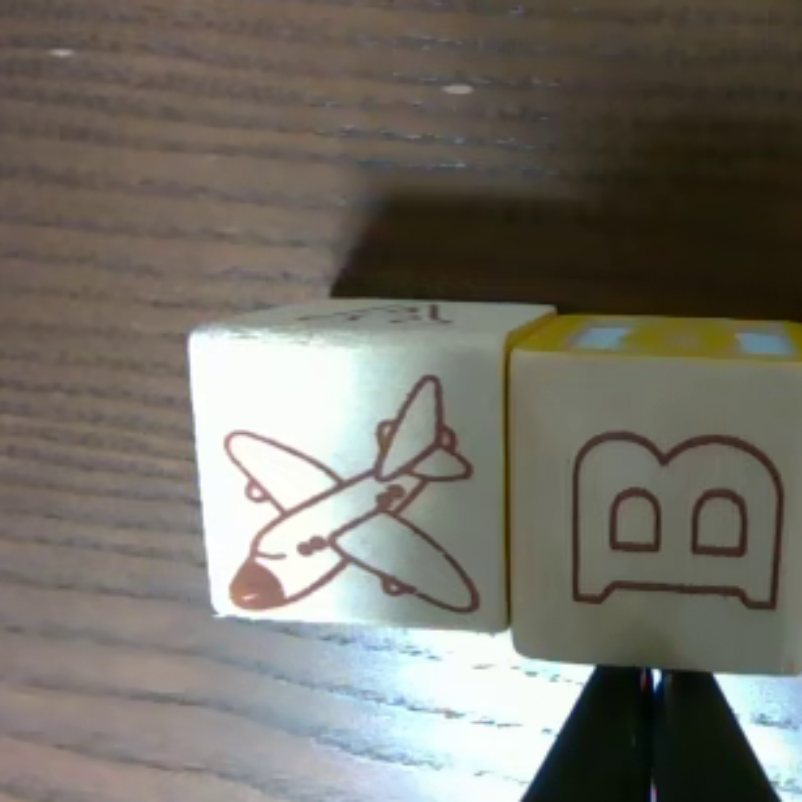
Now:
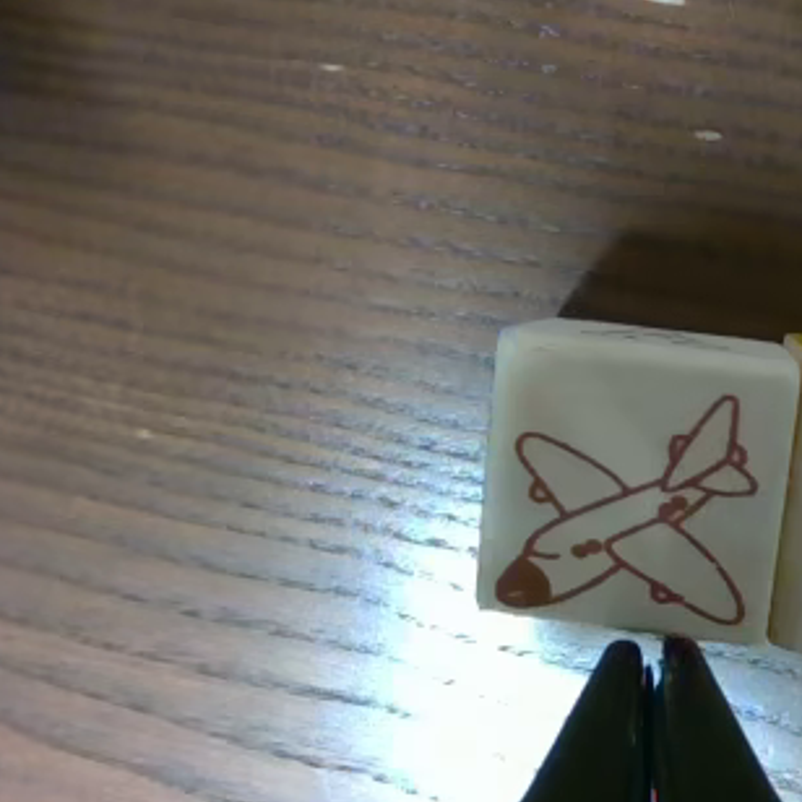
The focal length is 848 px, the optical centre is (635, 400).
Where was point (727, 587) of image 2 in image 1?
[458, 574]
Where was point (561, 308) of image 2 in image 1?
[332, 287]
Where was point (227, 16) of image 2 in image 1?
out of view
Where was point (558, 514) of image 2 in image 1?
[277, 512]
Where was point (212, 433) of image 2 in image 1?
[6, 447]
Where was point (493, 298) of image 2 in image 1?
[263, 282]
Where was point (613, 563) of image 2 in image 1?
[340, 559]
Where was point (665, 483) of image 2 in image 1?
[378, 472]
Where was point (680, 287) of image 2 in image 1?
[451, 254]
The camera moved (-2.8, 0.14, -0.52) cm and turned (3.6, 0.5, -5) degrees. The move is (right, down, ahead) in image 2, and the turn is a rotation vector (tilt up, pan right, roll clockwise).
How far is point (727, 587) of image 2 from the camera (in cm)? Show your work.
In image 1: (458, 574)
Lens distortion: small
With the camera's turn undone = (458, 574) rotated by (-3.6, -0.5, 5) degrees = (431, 614)
Shift in x = 431 − 727 = -296 px
Pixels from centre = 431 − 635 = -204 px
Depth = (focal length × move right − pixels from centre × move ahead) / shift = (848 × (-2.8) − (-204) × (-0.52)) / (-296) = (-2374.4 − 106.08) / (-296) = -2480.48 / (-296) = 8.4 cm
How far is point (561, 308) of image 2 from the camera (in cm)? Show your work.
In image 1: (332, 287)
Lens distortion: small
With the camera's turn undone = (332, 287) rotated by (-3.6, -0.5, 5) degrees = (335, 314)
Shift in x = 335 − 561 = -226 px
Pixels from centre = 335 − 635 = -300 px
Depth = (focal length × move right − pixels from centre × move ahead) / shift = (848 × (-2.8) − (-300) × (-0.52)) / (-226) = (-2374.4 − 156) / (-226) = -2530.4 / (-226) = 11.2 cm
